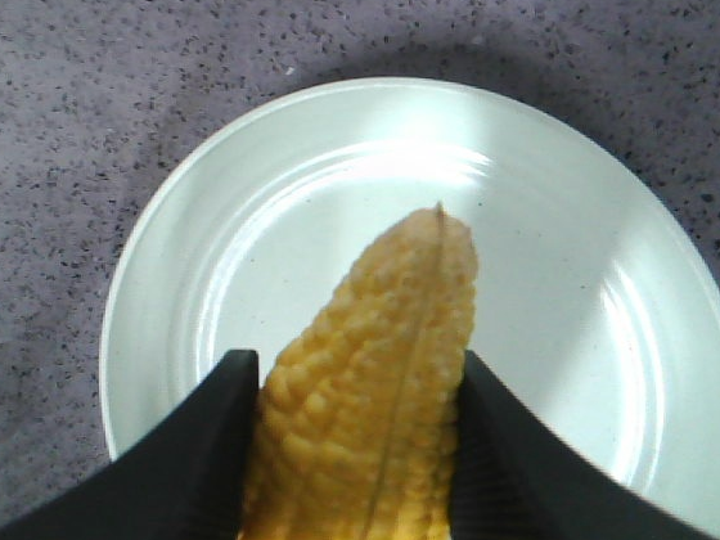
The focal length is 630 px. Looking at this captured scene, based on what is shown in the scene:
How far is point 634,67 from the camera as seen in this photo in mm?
183

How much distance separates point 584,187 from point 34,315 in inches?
8.25

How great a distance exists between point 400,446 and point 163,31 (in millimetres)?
180

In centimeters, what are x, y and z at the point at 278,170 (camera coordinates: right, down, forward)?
(-2.7, -3.3, 20.6)

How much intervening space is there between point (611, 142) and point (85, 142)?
0.183 m

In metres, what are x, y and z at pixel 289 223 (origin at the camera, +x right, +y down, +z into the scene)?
(-0.023, -0.016, 0.210)

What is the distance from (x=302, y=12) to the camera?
0.207 meters

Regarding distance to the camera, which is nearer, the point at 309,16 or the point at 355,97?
the point at 355,97

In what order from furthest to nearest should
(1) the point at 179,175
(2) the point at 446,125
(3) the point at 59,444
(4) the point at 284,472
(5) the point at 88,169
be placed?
1. (3) the point at 59,444
2. (5) the point at 88,169
3. (1) the point at 179,175
4. (2) the point at 446,125
5. (4) the point at 284,472

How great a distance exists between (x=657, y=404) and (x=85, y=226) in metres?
0.203

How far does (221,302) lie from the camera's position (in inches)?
8.72

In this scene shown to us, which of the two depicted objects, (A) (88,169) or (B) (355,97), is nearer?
(B) (355,97)

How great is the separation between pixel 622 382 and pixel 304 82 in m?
0.137

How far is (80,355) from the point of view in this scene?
0.249 meters

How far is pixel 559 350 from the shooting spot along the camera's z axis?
188 mm

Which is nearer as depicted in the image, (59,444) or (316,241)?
(316,241)

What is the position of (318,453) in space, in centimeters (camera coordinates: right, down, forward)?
(-0.7, 2.9, 10.2)

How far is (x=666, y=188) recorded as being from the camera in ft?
0.607

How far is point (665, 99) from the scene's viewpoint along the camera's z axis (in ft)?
0.596

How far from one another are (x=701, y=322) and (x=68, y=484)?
0.764ft

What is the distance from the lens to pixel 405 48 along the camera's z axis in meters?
0.201

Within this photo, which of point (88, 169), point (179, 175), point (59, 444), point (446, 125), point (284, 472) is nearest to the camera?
point (284, 472)

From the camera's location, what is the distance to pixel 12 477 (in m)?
0.268
